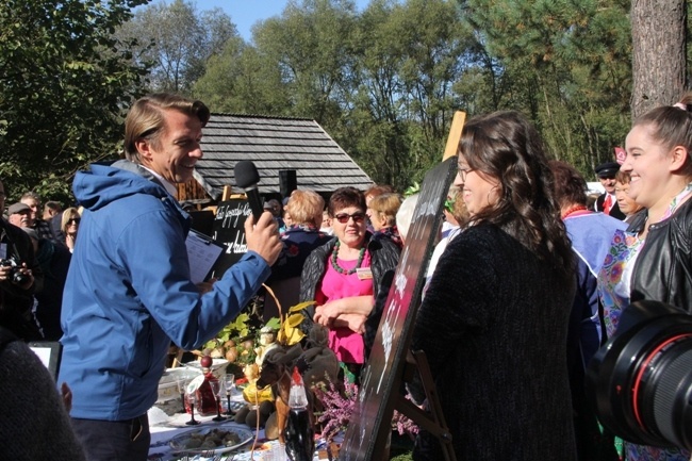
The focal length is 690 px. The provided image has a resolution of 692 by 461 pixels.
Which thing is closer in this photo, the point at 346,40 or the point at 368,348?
the point at 368,348

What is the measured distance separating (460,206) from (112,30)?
25.2 feet

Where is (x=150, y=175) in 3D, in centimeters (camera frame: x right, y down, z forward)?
(-61, -17, 215)

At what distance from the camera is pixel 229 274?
2068 mm

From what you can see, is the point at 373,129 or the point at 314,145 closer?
the point at 314,145

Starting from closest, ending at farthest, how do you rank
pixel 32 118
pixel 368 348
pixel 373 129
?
pixel 368 348 < pixel 32 118 < pixel 373 129

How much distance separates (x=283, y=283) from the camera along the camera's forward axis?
5832 millimetres

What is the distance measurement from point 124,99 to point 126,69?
43 centimetres

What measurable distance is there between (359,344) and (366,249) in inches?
25.5

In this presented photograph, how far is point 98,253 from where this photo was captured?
79.7 inches

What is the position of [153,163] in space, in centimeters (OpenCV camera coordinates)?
(-61, -21, 220)

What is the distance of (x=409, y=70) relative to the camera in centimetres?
3566

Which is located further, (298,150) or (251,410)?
(298,150)

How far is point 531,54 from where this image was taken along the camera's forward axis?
1077 centimetres

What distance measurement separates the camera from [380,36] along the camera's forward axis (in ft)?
119

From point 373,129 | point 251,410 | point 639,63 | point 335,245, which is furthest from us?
point 373,129

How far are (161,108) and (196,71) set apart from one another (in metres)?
46.9

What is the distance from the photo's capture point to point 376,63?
120ft

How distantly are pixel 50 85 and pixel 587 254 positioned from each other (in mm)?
8019

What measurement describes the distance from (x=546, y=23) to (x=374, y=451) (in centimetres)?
921

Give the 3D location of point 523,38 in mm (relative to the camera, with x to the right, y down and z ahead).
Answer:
(2647, -2862, 10328)

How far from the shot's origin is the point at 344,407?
279 cm

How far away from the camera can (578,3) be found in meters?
8.95
